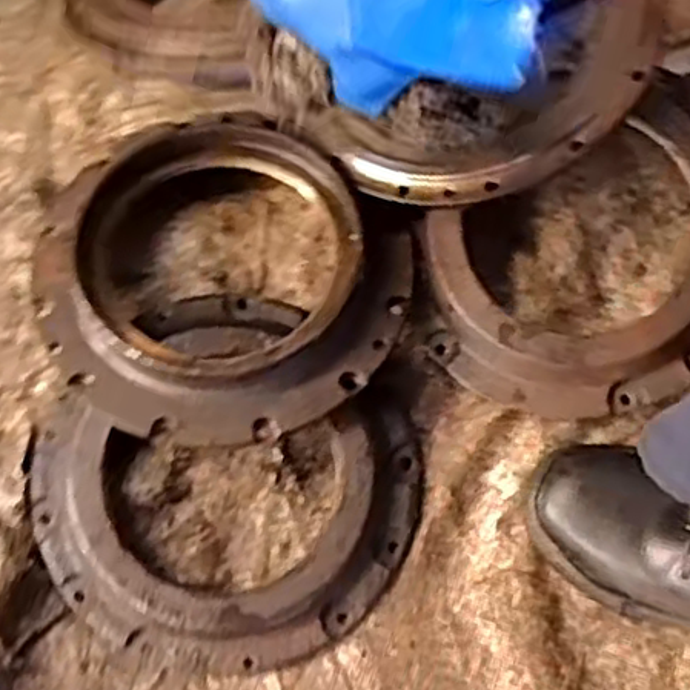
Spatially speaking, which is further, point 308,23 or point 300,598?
point 300,598

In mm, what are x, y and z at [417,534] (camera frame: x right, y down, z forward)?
(47, 124, 607)

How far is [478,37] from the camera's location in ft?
1.306

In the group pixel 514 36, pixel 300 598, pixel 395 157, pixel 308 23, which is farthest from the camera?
pixel 395 157

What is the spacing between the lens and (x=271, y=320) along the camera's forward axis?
644 millimetres

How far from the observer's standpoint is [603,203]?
67.1 centimetres

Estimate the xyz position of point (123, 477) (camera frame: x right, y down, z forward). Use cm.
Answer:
(-14.6, 8.8, 61.3)

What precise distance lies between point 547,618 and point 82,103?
48.2cm

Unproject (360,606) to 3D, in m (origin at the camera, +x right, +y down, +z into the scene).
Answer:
(0.010, 0.168, 0.590)

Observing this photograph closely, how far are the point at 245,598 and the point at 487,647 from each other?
6.26 inches

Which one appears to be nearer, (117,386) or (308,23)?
(308,23)

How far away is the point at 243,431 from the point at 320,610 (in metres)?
0.124

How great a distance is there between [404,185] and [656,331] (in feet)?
0.612

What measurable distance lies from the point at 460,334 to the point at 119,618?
28.9 cm

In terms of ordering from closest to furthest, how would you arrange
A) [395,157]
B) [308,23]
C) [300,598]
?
[308,23] < [300,598] < [395,157]

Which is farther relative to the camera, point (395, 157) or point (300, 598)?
point (395, 157)

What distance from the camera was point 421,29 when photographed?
422mm

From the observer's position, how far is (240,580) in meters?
0.602

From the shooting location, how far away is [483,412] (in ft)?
2.094

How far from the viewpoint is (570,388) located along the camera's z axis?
61.5 cm

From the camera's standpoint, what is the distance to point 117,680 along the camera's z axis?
0.578 m

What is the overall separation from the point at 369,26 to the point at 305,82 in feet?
0.212

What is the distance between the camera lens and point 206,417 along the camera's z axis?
58.5cm
